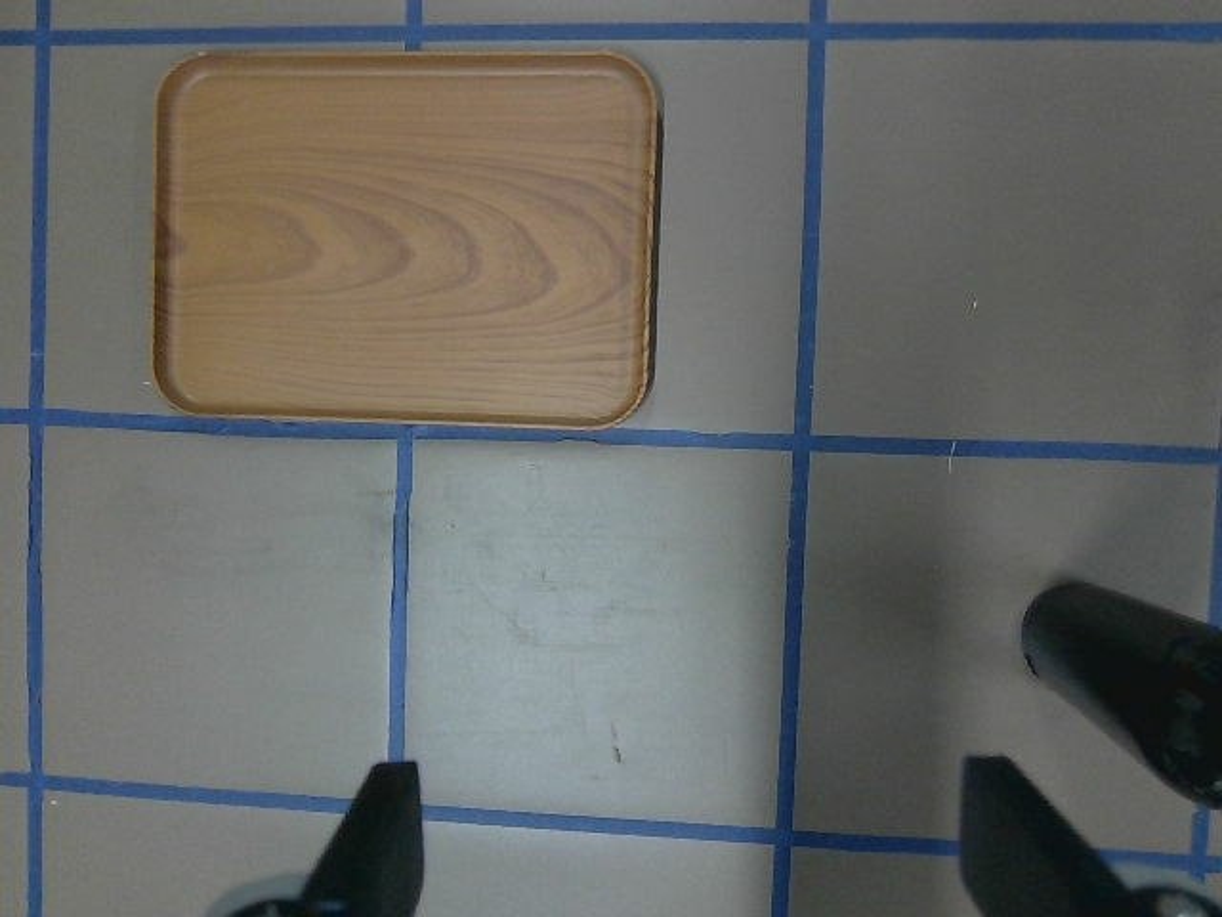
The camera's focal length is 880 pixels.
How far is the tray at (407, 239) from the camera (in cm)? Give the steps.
Physical size: about 31.1 cm
Edge pixels: (153, 240), (653, 240)
Size in pixels = 653 - 153 = 500 px
Depth = focal length * physical size / size in pixels = 880 * 31.1 / 500 = 54.7 cm
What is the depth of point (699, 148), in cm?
52.2
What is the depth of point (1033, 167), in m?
0.507
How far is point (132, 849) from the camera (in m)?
0.571
